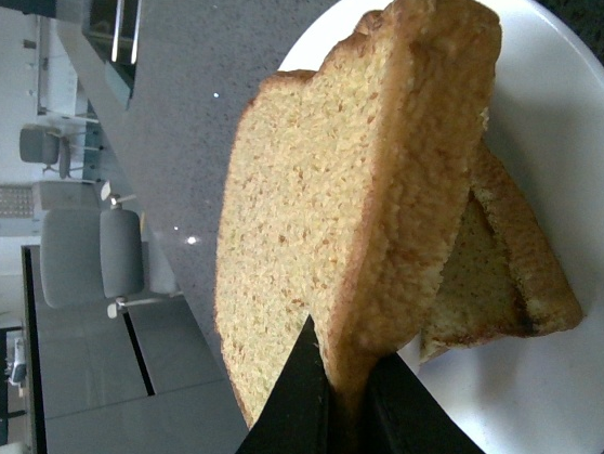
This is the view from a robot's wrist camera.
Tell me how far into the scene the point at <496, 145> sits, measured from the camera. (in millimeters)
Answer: 150 mm
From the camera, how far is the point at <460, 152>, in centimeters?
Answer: 7.0 cm
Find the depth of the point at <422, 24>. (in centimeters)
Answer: 6.8 cm
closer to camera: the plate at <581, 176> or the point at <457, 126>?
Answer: the point at <457, 126>
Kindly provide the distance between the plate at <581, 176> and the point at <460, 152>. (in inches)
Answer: 3.0 in
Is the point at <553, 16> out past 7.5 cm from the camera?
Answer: yep
